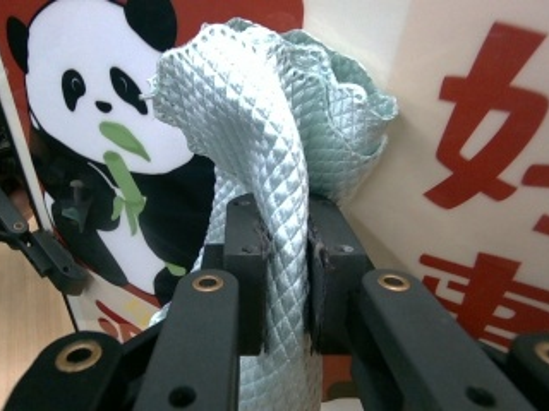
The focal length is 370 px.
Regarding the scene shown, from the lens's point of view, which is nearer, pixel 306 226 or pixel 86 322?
pixel 306 226

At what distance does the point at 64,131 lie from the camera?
15.0 cm

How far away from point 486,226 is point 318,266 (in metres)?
0.044

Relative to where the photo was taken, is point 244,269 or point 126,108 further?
point 126,108

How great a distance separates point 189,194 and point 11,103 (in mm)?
99

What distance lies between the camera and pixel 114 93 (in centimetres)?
12.8

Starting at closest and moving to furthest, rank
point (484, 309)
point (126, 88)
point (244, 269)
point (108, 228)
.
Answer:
1. point (244, 269)
2. point (484, 309)
3. point (126, 88)
4. point (108, 228)

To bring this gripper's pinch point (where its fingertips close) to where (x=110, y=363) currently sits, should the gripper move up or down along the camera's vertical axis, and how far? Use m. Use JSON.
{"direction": "down", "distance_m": 0.017}

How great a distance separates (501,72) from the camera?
0.251 feet

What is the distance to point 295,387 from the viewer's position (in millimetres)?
85

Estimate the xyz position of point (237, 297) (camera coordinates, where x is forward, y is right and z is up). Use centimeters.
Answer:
(6.5, -0.7, -1.6)

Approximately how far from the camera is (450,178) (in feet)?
0.295

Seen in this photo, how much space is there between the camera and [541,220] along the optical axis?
0.085m

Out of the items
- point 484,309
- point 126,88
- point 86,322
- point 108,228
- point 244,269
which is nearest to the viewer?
point 244,269

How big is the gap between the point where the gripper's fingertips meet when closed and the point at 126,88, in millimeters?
71

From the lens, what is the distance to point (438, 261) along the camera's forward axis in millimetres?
101

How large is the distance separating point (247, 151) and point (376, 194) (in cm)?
3.0

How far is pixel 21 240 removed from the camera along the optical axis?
194mm

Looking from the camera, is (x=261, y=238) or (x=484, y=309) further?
(x=484, y=309)

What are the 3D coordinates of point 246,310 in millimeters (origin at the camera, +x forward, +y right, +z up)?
(77, -6, -22)

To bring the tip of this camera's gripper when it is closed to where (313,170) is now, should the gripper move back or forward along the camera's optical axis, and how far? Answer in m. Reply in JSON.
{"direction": "back", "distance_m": 0.024}

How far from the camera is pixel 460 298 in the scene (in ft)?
0.337

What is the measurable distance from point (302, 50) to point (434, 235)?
5.7 centimetres

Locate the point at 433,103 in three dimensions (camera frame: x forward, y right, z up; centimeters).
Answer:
(8.5, 3.5, 2.3)

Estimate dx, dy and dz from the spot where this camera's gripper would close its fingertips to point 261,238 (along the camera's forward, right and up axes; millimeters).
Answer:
(-33, -3, -1)

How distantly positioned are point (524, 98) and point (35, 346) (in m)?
0.399

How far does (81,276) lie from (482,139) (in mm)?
194
